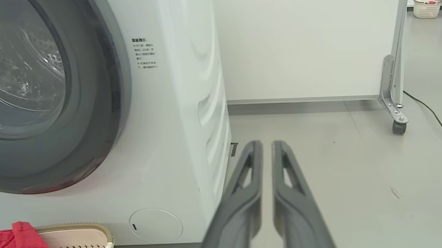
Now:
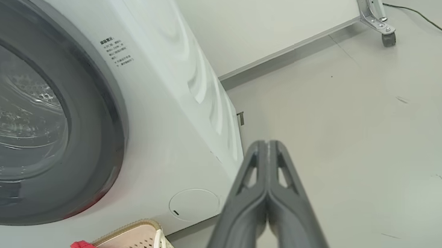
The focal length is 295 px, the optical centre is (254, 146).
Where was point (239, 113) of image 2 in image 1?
[233, 143]
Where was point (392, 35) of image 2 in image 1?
[403, 125]
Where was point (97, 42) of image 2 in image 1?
[129, 37]
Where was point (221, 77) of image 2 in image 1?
[229, 101]
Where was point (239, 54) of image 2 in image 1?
[255, 87]
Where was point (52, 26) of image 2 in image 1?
[89, 5]
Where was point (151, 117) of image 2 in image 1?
[150, 125]
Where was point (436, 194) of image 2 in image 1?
out of view
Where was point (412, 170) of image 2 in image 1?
out of view
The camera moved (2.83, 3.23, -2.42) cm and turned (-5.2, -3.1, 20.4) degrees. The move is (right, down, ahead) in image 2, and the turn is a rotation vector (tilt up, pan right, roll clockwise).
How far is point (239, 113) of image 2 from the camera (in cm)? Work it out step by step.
Match in image 1: (233, 143)
Lens distortion: small
With the camera's turn undone = (233, 143) rotated by (5.2, 3.1, -20.4) degrees = (244, 121)
Disparity in y = 121 - 113 = 8 px, too small to triangulate
Depth by eye: about 117.2 cm
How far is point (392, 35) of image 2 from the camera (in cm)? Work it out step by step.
Match in image 1: (403, 125)
Lens distortion: small
With the camera's turn undone = (403, 125) rotated by (5.2, 3.1, -20.4) degrees = (404, 41)
Disparity in x = 404 - 392 = 12 px
Pixels from centre = 404 - 254 = 150 px
Depth = (focal length * move right - pixels from centre * move ahead) / disparity = (295 * 2.83 - 150 * (-2.42)) / 12 = (834.85 - (-363)) / 12 = 1197.85 / 12 = 99.8 cm
